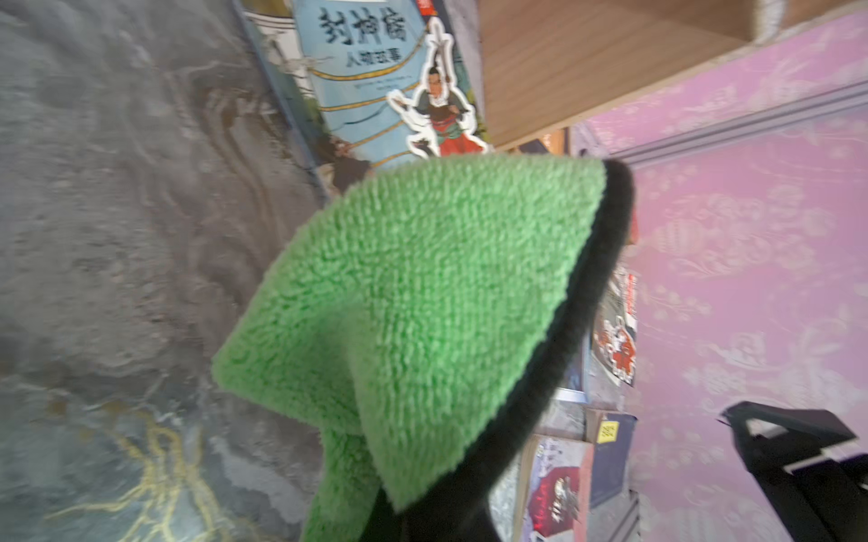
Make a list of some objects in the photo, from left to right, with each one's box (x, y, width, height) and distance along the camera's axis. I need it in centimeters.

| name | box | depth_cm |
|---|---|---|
| blue book | [236, 0, 257, 196] | 21.5 |
| wooden shelf | [478, 0, 370, 149] | 28.8 |
| pink book | [513, 435, 81, 107] | 36.9 |
| dark blue book | [586, 409, 51, 100] | 51.2 |

